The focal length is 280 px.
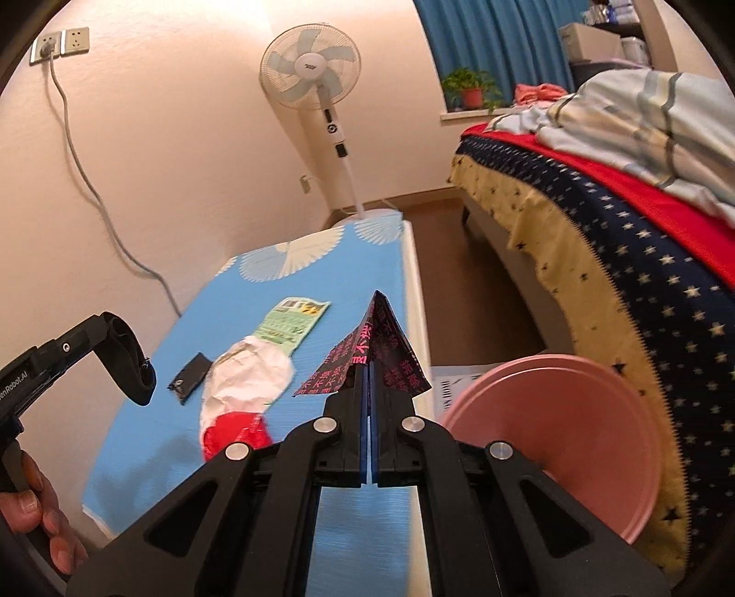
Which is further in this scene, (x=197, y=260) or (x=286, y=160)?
(x=286, y=160)

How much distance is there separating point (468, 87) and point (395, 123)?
0.561m

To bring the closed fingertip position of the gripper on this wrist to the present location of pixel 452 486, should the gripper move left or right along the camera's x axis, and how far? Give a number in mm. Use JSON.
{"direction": "right", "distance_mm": 18}

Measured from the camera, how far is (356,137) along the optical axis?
4.346ft

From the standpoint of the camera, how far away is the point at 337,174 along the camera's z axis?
1.471m

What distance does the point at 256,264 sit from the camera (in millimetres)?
599

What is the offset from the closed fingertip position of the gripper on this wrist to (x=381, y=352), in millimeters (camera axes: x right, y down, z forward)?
(6, -10, 19)

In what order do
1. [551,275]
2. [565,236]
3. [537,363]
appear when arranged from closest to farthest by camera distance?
1. [537,363]
2. [565,236]
3. [551,275]

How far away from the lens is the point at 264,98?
914 mm

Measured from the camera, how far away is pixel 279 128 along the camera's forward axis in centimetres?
104.0

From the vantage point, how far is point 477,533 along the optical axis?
1.55 inches

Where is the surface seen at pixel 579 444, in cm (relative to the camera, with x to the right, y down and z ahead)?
(28.5, 19.1, 26.3)

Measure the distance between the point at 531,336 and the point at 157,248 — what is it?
35.20 inches

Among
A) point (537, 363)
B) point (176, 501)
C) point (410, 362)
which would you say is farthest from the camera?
point (537, 363)

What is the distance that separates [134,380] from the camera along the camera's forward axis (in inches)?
5.60

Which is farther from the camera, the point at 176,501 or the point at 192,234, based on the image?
the point at 192,234

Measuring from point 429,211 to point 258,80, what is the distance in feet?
3.546

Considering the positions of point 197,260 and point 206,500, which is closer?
point 206,500

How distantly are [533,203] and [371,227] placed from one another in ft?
1.046

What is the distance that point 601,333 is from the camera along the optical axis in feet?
0.844

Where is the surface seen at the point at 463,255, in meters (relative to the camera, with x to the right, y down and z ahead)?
(0.372, -0.180, 1.040)

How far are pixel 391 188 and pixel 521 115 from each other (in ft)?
3.206

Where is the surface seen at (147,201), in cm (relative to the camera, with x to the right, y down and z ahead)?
(-44.4, -20.2, 41.4)

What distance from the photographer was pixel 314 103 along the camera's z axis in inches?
40.56

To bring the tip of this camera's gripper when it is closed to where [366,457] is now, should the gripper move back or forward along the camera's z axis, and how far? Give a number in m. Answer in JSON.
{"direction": "back", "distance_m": 0.060}

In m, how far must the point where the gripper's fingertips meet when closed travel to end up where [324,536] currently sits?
0.145

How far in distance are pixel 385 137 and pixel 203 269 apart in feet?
3.901
